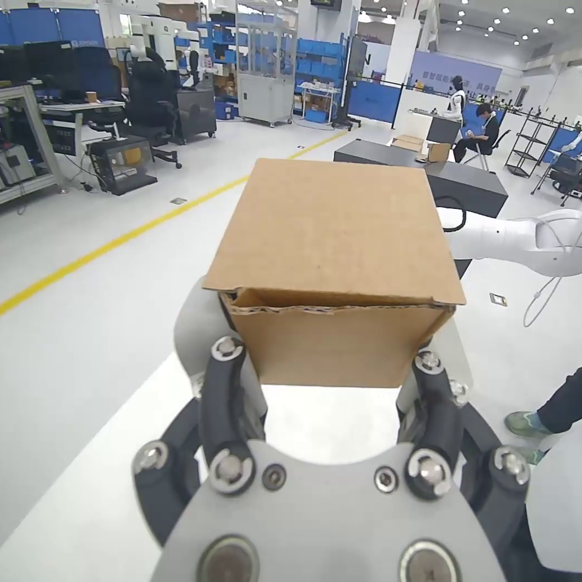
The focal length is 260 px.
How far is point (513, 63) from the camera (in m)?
5.696
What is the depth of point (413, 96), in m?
5.994
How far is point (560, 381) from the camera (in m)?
1.494
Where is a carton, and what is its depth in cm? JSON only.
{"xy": [330, 275], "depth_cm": 8.2}
